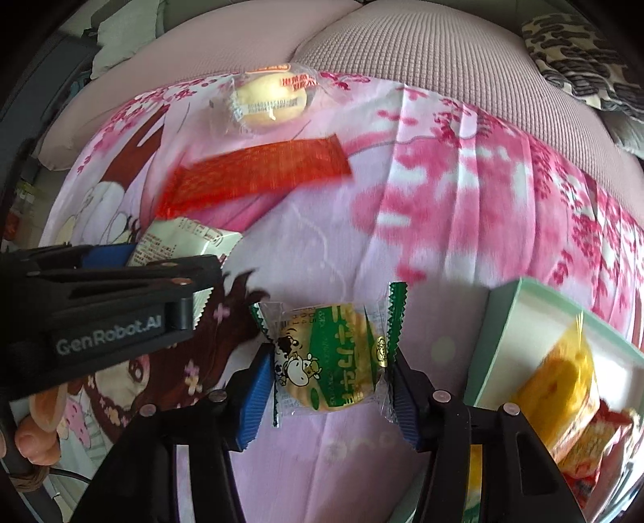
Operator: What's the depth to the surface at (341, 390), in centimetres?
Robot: 9.7 centimeters
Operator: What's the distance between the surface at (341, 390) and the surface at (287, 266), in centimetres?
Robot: 7.4 centimeters
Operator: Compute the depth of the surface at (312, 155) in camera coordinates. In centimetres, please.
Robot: 14.5 centimeters
